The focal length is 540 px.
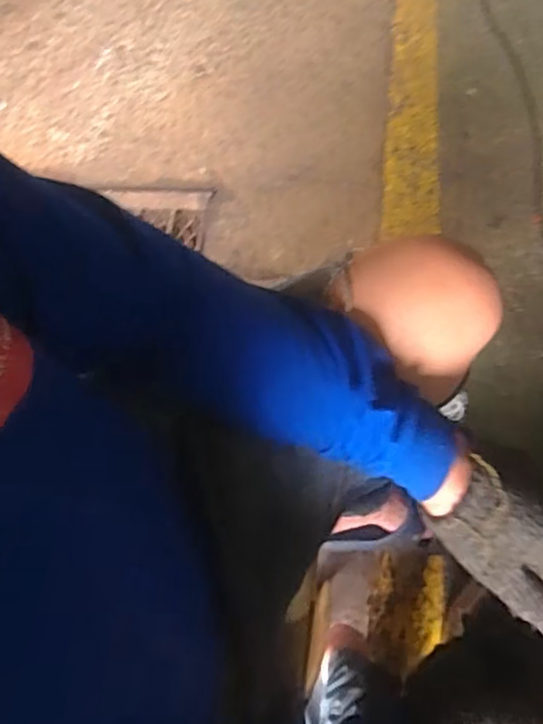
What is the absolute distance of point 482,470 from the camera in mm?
431

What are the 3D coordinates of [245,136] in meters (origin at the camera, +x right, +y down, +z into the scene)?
(-0.062, -0.524, 1.177)

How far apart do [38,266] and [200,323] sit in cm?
12.2

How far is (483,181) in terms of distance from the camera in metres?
1.061

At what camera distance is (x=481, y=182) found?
1060 mm

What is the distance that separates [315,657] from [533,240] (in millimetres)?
761

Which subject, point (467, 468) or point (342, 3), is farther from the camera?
point (342, 3)

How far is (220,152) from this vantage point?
1.175 m

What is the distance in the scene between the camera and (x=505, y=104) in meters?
1.081

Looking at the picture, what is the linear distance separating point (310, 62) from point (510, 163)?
54.4 centimetres

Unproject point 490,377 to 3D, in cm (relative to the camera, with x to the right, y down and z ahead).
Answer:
(37.7, 1.2, 96.5)

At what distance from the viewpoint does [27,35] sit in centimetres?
135.1

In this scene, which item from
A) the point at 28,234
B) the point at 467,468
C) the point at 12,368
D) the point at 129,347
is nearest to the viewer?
the point at 12,368

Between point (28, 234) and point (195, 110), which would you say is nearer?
point (28, 234)

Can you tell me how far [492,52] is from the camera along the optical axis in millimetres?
1146

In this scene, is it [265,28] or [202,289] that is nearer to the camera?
[202,289]

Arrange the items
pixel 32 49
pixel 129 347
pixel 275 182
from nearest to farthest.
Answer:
1. pixel 129 347
2. pixel 275 182
3. pixel 32 49

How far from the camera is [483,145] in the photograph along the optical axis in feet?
3.506

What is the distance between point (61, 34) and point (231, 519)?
142.8 cm

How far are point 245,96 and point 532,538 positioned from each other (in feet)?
3.658

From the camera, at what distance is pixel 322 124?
116.6 centimetres

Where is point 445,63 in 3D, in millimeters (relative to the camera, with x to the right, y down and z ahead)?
(429, -717, 1154)

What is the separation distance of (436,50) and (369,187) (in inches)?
16.85
